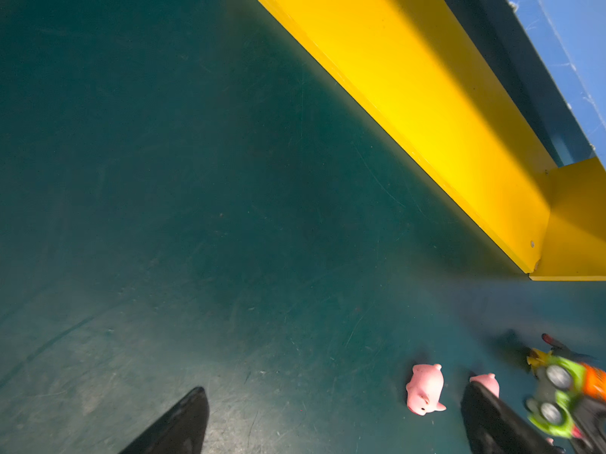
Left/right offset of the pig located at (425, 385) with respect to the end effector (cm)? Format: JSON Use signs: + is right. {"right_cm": 8.9}
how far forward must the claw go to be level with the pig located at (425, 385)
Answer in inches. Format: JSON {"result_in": 4.0}
